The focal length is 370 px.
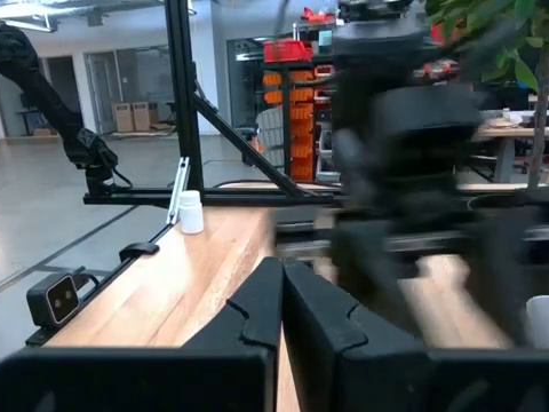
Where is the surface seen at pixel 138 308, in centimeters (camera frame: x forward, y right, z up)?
(42.4, -16.0, -12.1)

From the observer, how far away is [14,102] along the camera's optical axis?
14.088 ft

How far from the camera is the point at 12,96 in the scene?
4278mm

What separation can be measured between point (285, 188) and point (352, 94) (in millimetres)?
498

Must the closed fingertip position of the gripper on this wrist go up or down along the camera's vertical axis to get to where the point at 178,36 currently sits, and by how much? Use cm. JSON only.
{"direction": "up", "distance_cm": 33.5}

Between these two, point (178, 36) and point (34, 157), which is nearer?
point (178, 36)

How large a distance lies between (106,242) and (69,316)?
7.848ft

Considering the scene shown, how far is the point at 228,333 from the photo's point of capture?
0.06 meters

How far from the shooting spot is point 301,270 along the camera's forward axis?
0.311 feet

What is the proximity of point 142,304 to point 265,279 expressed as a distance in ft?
1.28

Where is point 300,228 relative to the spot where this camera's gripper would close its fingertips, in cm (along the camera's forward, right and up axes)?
(11.5, 1.4, 0.6)

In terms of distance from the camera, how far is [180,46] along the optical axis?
681 millimetres

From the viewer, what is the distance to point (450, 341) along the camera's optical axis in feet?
1.20

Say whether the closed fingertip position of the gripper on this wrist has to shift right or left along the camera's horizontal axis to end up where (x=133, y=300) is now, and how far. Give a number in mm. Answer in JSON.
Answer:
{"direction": "left", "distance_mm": 174}

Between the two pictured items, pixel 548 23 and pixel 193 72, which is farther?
pixel 193 72

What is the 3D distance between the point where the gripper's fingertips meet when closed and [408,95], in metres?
0.15

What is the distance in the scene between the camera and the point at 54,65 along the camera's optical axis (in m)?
4.35

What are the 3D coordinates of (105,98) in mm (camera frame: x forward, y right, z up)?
(4493, -2127, 1349)

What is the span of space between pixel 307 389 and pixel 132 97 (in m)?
4.98

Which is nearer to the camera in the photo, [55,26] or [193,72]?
[193,72]

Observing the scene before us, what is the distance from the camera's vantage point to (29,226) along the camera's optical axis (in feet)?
9.47

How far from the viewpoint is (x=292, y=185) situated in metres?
0.75

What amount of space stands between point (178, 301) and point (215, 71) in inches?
175.26

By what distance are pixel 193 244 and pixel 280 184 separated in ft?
0.77

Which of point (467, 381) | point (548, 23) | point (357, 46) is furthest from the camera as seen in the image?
point (548, 23)

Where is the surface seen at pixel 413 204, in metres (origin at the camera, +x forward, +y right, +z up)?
(0.233, 0.084, 0.001)

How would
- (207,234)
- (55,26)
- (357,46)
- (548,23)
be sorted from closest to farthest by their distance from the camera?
1. (357,46)
2. (548,23)
3. (207,234)
4. (55,26)
